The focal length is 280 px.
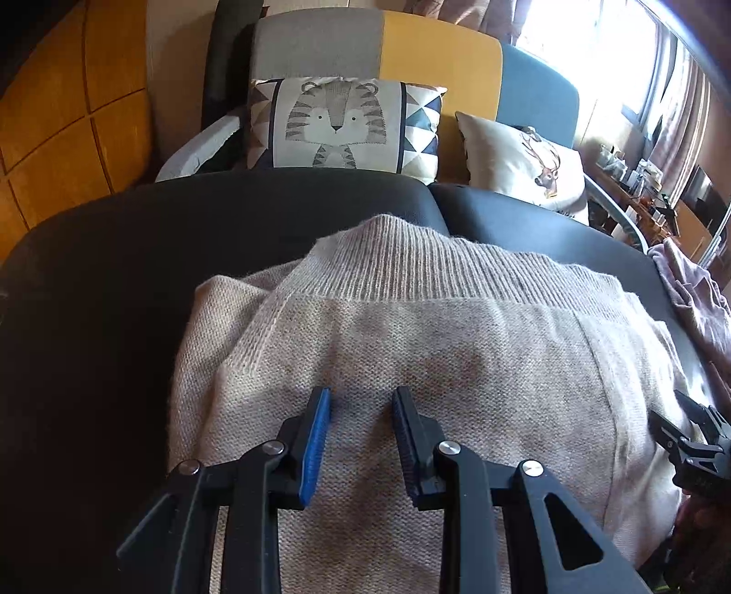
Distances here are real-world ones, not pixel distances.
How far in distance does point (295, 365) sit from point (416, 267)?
9.3 centimetres

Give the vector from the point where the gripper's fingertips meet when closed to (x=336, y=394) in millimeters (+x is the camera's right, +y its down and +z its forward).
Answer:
(-9, -1, -11)

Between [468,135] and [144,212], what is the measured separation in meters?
0.785

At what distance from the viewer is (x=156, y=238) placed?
222 mm

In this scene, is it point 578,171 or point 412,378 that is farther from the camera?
point 578,171

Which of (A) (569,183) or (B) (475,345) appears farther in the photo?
(A) (569,183)

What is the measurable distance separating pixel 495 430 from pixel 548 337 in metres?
0.071

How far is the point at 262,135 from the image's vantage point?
58.3cm

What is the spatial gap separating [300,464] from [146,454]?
11.8 cm

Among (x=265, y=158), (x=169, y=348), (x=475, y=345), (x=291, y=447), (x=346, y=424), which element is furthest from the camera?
(x=265, y=158)

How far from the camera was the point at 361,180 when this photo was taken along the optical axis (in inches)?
12.24

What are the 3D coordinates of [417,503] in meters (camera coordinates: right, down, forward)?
(0.017, 0.052, 0.064)

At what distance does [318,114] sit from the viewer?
1.846 feet

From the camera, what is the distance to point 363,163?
0.633m

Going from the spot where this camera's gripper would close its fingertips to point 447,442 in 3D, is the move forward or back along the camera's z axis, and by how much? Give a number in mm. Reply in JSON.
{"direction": "back", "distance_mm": 53}

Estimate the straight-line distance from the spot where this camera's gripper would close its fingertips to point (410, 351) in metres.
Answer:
0.031

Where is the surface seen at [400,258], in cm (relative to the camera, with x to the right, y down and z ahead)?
(2.6, -3.6, 17.1)

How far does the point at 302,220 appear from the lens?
24.8cm

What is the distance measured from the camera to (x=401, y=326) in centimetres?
14.1

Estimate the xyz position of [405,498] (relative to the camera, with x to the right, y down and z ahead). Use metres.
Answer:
(0.018, 0.069, 0.089)

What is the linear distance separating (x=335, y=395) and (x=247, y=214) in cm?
21.4

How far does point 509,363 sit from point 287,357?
110 mm

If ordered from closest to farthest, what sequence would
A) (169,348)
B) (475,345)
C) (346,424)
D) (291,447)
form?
(291,447)
(346,424)
(475,345)
(169,348)

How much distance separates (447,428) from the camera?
0.108 metres

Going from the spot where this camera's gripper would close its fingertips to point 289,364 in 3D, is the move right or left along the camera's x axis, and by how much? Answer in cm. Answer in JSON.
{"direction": "left", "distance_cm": 3.2}

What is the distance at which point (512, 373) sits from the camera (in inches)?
4.81

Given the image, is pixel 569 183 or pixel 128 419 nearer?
pixel 128 419
